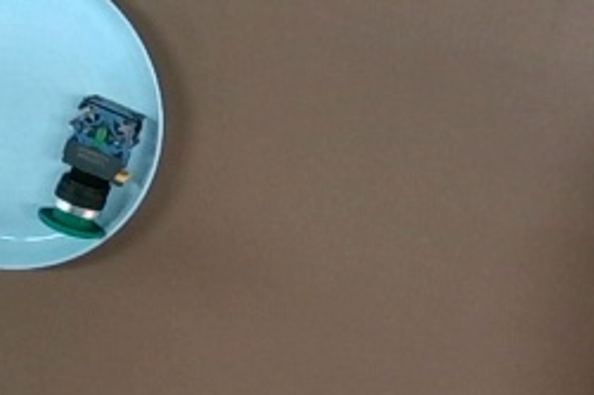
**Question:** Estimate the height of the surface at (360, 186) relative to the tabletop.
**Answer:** around 0.000 metres

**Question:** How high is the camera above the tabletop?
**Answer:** around 0.540 metres

